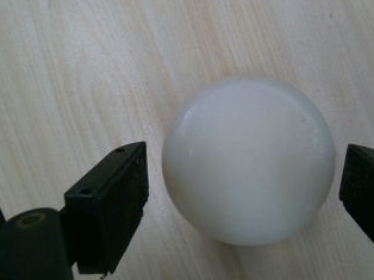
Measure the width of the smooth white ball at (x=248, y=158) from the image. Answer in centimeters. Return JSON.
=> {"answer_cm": 6.3}
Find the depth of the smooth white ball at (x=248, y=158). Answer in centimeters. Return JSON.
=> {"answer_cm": 9.2}
